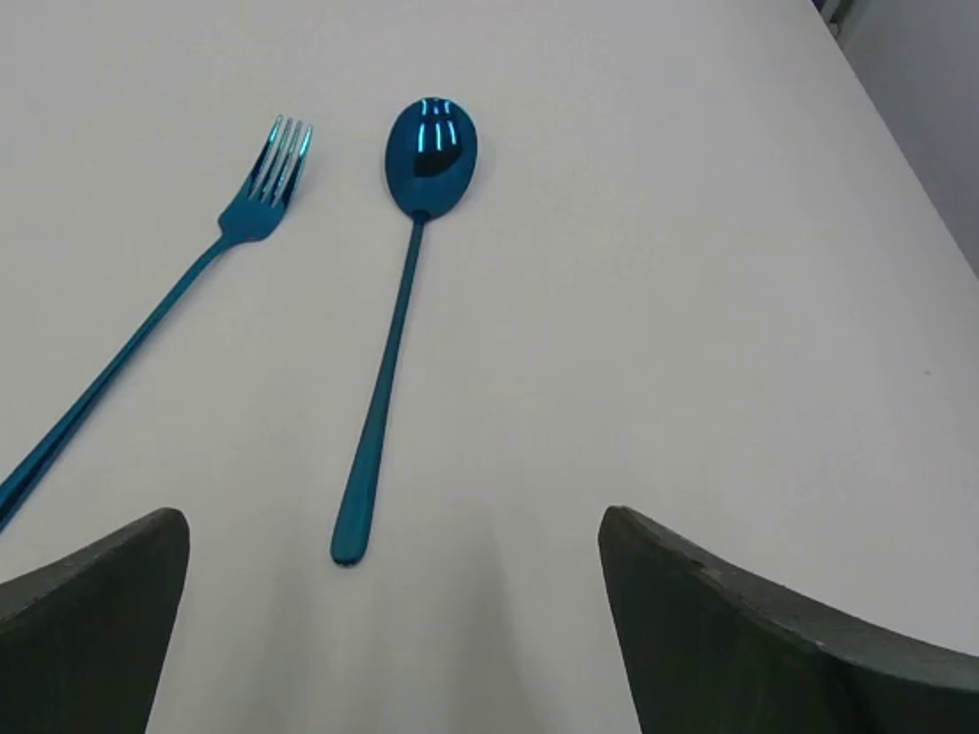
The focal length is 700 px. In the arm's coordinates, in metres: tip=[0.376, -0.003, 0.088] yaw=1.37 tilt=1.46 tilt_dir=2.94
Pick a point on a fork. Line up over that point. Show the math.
Fork: pixel (259, 204)
Where the gripper would land: (389, 631)
Gap right in the image ≈ -0.058 m
Gap up in the image ≈ 0.174 m
Image right, in the arm's axes = (cos(yaw), sin(yaw)) = (cos(1.37), sin(1.37)) = (0.199, 0.980)
Image up, in the arm's axes = (-sin(yaw), cos(yaw)) = (-0.980, 0.199)
Move = gap right * image right + gap up * image up = -0.058 * (0.199, 0.980) + 0.174 * (-0.980, 0.199) = (-0.182, -0.022) m
Target = tip + move = (0.376, -0.003) + (-0.182, -0.022) = (0.194, -0.025) m
Distance to move = sqrt((-0.182)^2 + (-0.022)^2) = 0.183 m
Lined up to begin with (within 0.02 m)? 0.183 >= 0.02, so no
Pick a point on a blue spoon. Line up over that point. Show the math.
Blue spoon: pixel (433, 142)
Where the gripper would land: (389, 631)
Gap right in the image ≈ 0.013 m
Gap up in the image ≈ 0.187 m
Image right, in the arm's axes = (cos(yaw), sin(yaw)) = (cos(1.37), sin(1.37)) = (0.199, 0.980)
Image up, in the arm's axes = (-sin(yaw), cos(yaw)) = (-0.980, 0.199)
Move = gap right * image right + gap up * image up = 0.013 * (0.199, 0.980) + 0.187 * (-0.980, 0.199) = (-0.181, 0.050) m
Target = tip + move = (0.376, -0.003) + (-0.181, 0.050) = (0.195, 0.047) m
Distance to move = sqrt((-0.181)^2 + 0.050^2) = 0.188 m
Lined up to begin with (within 0.02 m)? 0.188 >= 0.02, so no
